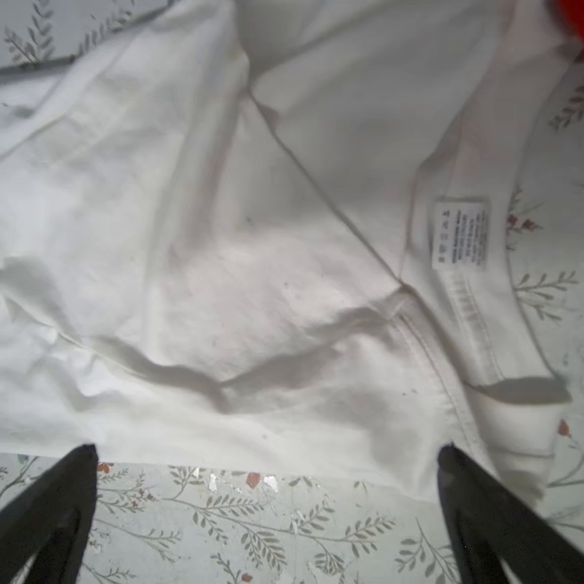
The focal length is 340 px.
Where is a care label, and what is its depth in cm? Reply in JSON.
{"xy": [460, 230], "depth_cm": 15.9}
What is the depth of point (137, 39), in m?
0.167
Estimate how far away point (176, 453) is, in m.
0.204
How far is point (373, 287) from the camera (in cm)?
17.0
